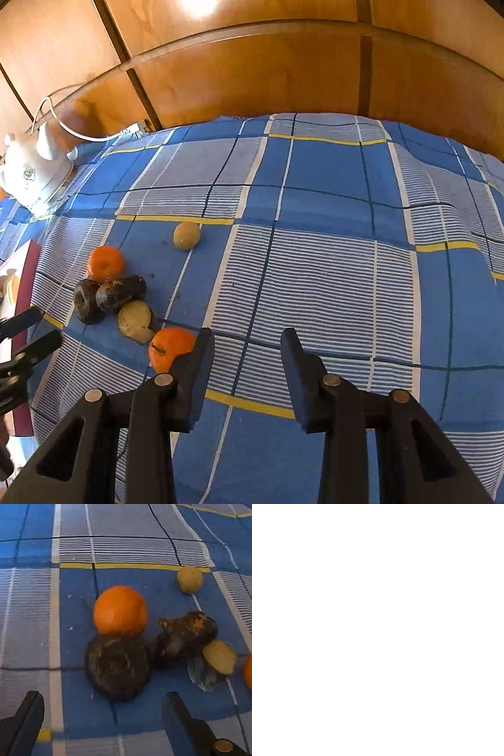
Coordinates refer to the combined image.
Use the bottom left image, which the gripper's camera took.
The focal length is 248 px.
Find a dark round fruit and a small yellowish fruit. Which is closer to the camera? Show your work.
Dark round fruit: at (117, 665), depth ≈ 15.3 cm
Small yellowish fruit: at (190, 579), depth ≈ 22.2 cm
Comparison: 15.3 < 22.2
Answer: dark round fruit
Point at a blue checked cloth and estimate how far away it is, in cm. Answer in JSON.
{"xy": [24, 611], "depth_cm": 19.8}
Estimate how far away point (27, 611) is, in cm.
19.8
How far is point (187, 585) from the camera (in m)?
0.223
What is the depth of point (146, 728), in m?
0.152
